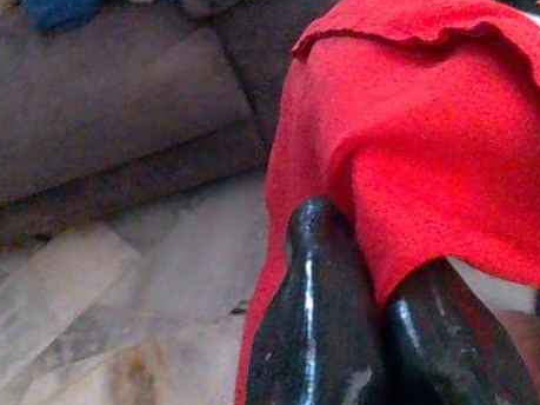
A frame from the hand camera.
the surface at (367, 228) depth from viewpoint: 0.068 meters
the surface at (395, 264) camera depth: 0.062 meters
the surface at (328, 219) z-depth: 0.071 meters
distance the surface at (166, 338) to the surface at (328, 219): 0.868 meters
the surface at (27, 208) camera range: 0.998 meters
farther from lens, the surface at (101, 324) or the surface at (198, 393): the surface at (101, 324)
